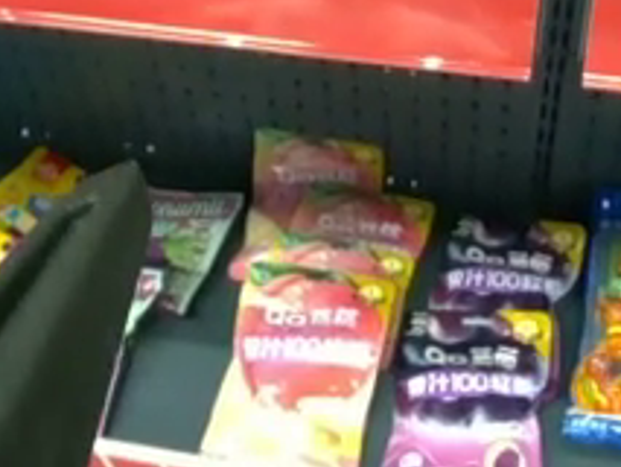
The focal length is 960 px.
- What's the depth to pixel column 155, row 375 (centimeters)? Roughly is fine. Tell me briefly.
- From the viewpoint of this photo, pixel column 155, row 375 is 72 centimeters away.
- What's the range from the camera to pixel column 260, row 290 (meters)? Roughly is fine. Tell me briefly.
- From the lens, pixel column 260, row 290 is about 0.72 meters away.
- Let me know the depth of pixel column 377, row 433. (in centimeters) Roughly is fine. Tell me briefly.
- The distance from the camera to pixel column 377, row 433 is 66 centimeters.
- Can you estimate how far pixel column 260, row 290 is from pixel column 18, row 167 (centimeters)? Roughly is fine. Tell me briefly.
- Taking depth into account, pixel column 18, row 167 and pixel column 260, row 290 are 28 centimeters apart.
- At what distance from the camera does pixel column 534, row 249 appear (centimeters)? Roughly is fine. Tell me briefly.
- Pixel column 534, row 249 has a depth from the camera of 74 centimeters.
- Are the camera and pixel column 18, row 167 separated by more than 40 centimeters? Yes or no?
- yes
